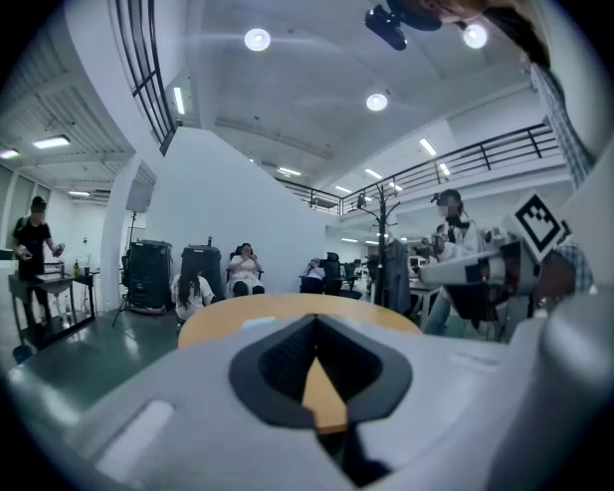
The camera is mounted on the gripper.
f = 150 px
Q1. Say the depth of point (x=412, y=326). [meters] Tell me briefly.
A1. It's 0.49 m away.

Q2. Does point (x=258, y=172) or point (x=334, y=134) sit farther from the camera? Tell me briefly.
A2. It's point (x=334, y=134).

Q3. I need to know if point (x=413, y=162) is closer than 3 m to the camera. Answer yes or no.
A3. no

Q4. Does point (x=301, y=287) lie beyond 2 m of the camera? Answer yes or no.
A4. yes

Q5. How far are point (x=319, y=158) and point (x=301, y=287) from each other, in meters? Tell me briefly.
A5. Somewhere around 4.73 m.

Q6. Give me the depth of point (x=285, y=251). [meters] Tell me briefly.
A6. The depth is 2.88 m.

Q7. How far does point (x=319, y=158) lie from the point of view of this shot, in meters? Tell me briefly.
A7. Around 5.07 m.

